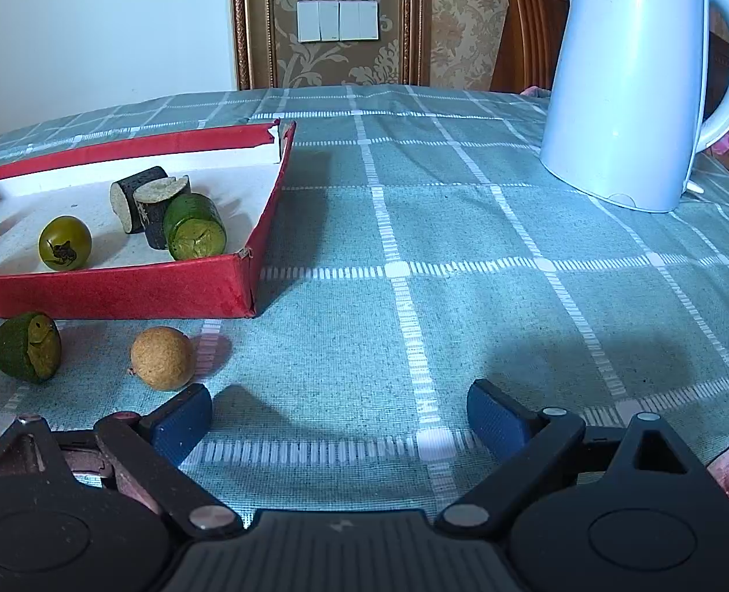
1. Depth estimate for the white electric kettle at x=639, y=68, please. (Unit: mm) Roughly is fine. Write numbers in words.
two hundred fifty-one millimetres
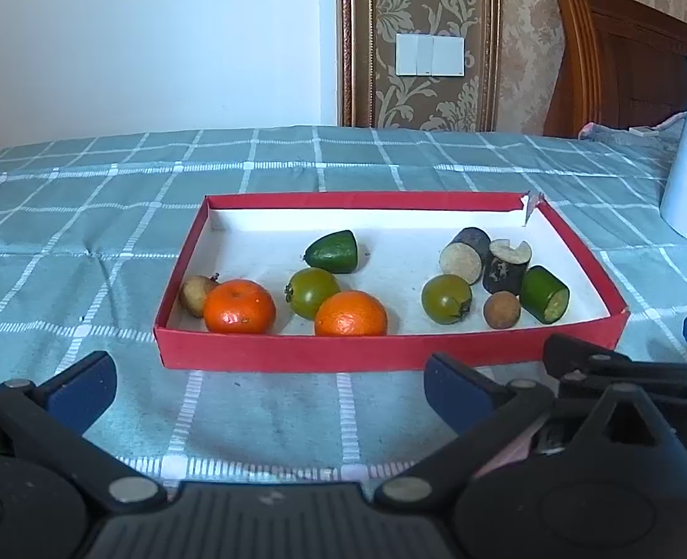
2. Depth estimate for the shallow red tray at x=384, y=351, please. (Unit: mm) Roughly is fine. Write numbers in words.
two hundred sixty-five millimetres
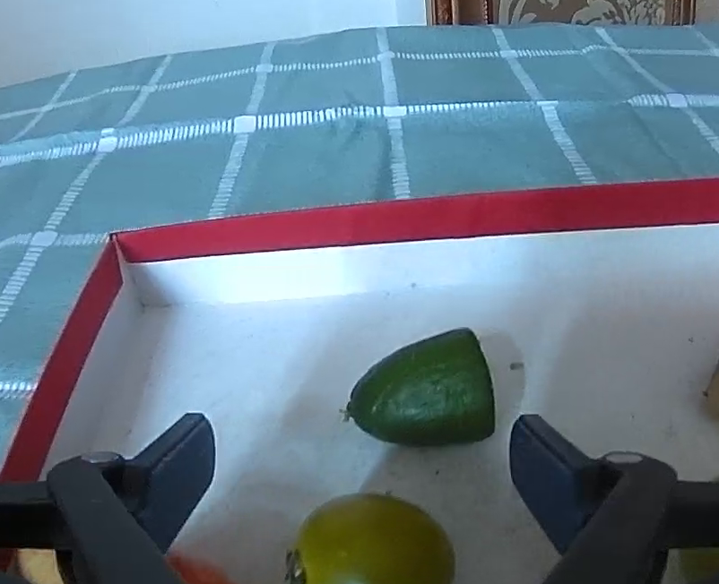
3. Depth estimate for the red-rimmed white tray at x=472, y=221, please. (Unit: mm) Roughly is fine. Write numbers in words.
two hundred thirty-five millimetres
